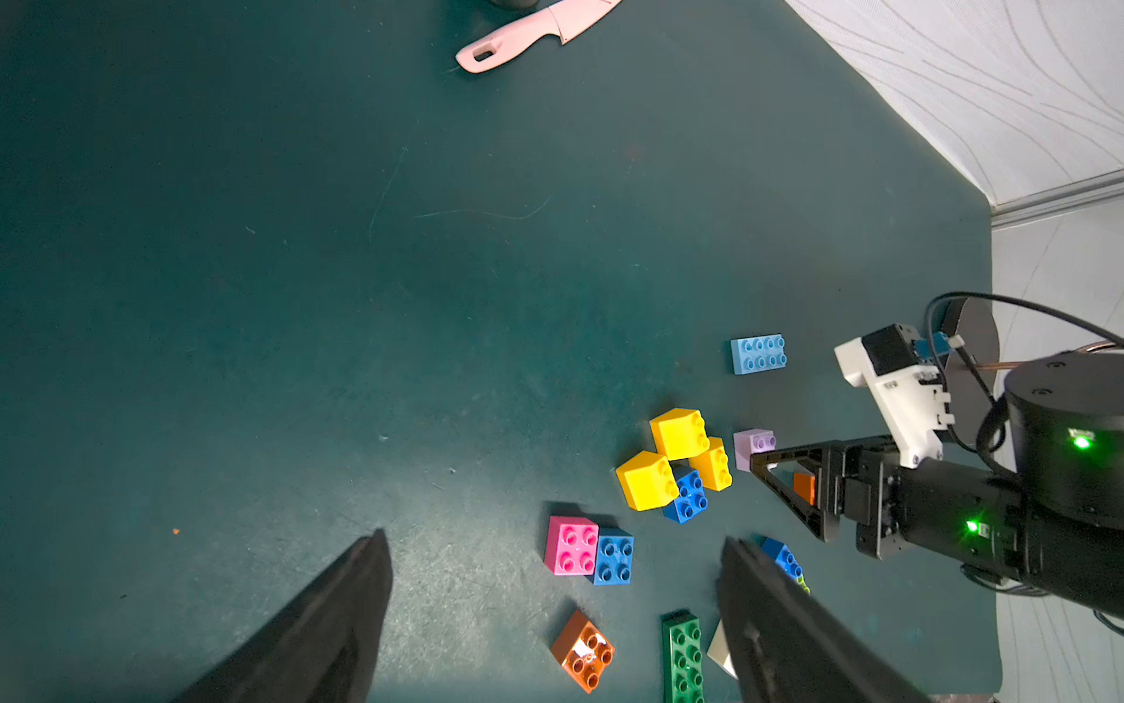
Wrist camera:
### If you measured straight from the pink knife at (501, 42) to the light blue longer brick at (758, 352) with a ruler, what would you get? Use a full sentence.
The light blue longer brick at (758, 352) lies at a distance from the pink knife at (501, 42) of about 334 millimeters.

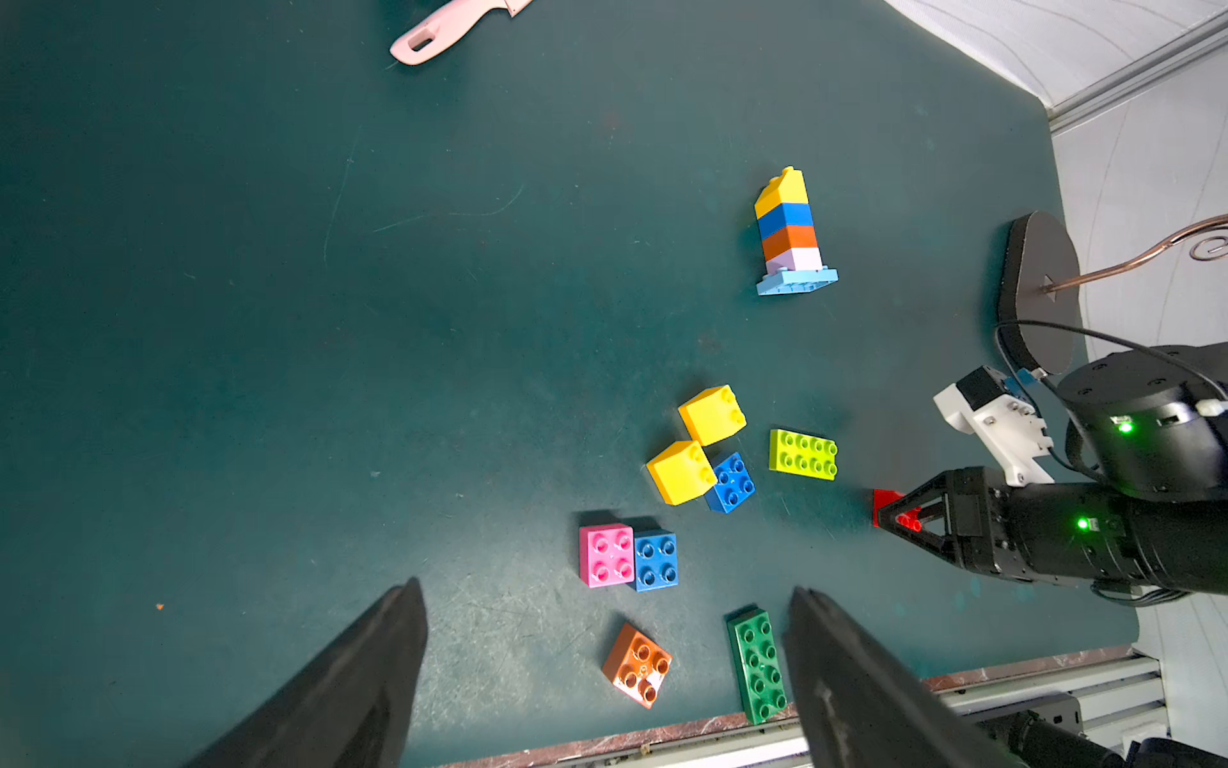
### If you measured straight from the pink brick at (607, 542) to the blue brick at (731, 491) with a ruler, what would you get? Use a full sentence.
The blue brick at (731, 491) lies at a distance from the pink brick at (607, 542) of about 100 millimeters.

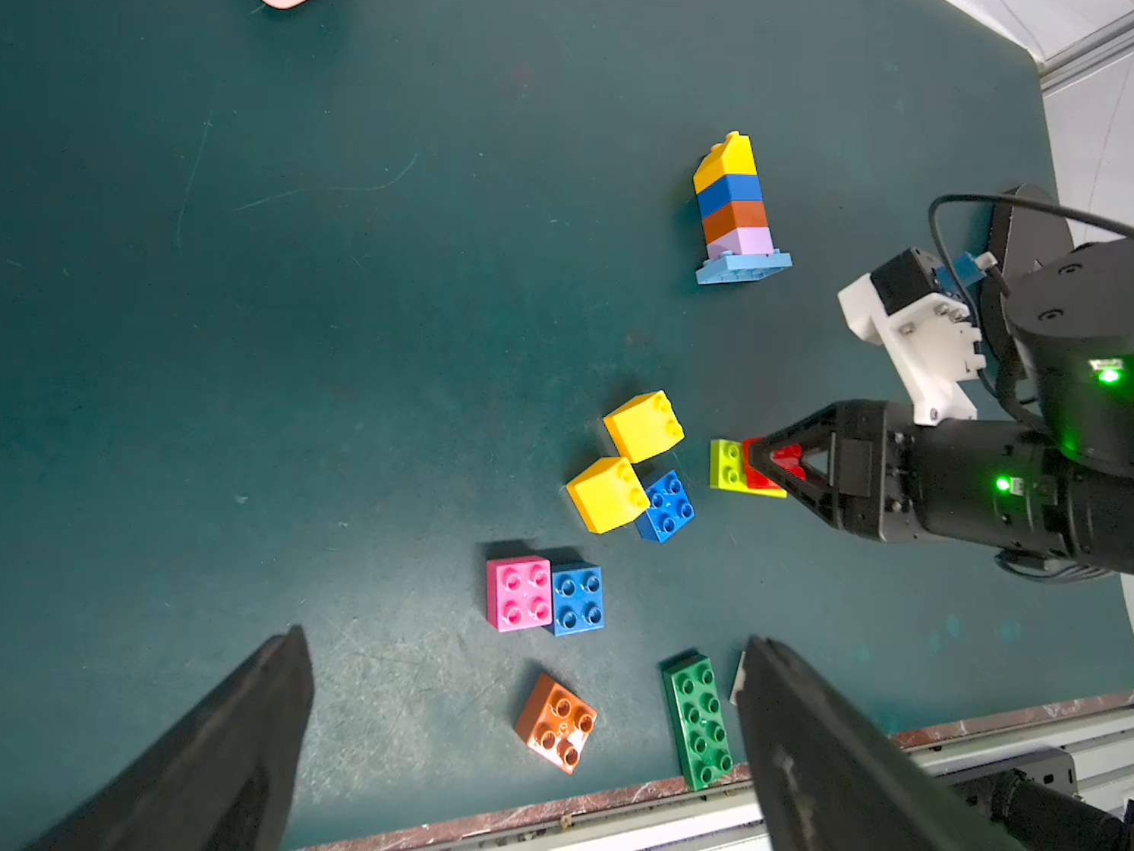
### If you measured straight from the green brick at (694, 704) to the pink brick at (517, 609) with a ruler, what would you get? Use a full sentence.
The pink brick at (517, 609) lies at a distance from the green brick at (694, 704) of about 136 millimeters.

